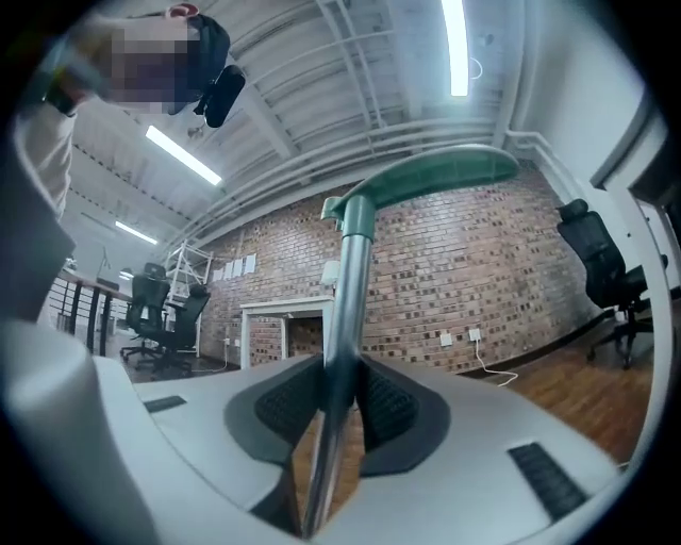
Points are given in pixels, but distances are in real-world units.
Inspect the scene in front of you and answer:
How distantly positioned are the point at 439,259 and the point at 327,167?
69.17 inches

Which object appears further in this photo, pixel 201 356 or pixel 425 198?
pixel 201 356

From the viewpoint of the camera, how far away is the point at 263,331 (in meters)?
1.71

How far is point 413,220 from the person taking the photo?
152.8cm

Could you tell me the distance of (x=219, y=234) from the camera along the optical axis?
280.3cm

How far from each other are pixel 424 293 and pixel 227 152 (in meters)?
3.17

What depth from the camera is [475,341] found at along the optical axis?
3.336 feet

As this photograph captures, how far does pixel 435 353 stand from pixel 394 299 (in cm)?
58.0

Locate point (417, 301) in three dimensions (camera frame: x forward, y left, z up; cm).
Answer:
(128.8, -67.5, -25.9)

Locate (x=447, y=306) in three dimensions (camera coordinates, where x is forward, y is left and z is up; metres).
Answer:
(1.189, -0.915, -0.290)

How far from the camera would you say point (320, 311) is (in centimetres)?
100.1

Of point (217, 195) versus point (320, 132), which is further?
point (217, 195)

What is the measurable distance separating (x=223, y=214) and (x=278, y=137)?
1779 mm

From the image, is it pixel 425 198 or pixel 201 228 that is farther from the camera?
pixel 201 228

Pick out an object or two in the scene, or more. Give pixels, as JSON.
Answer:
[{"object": "pole", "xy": [342, 319]}, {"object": "grip", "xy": [425, 182]}]

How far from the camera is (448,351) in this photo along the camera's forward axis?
1072mm

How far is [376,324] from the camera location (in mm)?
1348

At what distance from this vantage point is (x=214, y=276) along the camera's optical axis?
243.1 cm
